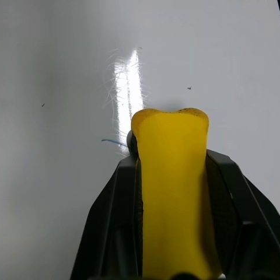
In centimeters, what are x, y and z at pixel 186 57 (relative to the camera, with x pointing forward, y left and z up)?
(12.9, -2.6, 4.7)

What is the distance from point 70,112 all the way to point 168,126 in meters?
0.050

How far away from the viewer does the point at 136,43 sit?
12.6cm

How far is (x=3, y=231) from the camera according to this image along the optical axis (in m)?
0.099

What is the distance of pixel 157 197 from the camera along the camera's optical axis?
0.083 metres

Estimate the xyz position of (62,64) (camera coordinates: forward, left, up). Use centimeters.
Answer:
(11.7, 3.9, 3.8)

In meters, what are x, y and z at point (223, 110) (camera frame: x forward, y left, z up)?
(0.125, -0.046, 0.016)

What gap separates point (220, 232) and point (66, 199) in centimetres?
6.7

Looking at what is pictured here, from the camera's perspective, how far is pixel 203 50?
0.131m

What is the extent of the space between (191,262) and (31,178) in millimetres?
75

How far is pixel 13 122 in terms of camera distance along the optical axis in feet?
0.356

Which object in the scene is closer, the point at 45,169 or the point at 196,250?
the point at 196,250

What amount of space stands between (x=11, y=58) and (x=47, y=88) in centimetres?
2.3

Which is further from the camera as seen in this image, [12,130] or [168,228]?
[12,130]

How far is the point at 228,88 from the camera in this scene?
0.128 metres

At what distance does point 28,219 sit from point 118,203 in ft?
0.187

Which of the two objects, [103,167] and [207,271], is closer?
[207,271]

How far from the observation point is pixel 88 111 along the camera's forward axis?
0.115m

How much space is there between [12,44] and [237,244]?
0.130m

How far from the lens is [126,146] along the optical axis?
11.4 centimetres

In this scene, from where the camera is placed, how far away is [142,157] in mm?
89
